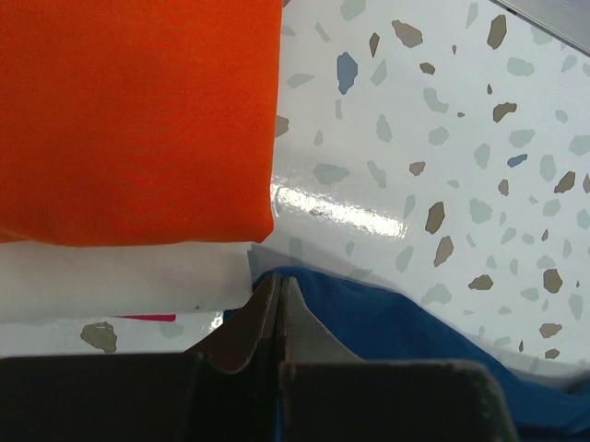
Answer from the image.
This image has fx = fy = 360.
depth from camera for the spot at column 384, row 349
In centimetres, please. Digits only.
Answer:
22.1
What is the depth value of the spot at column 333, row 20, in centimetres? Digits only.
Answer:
19.0
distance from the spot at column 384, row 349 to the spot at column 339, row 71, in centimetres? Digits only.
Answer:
16.6
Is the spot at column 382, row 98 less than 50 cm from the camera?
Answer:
yes
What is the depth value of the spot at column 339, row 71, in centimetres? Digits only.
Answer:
19.5
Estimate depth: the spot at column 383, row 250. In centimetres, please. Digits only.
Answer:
21.8
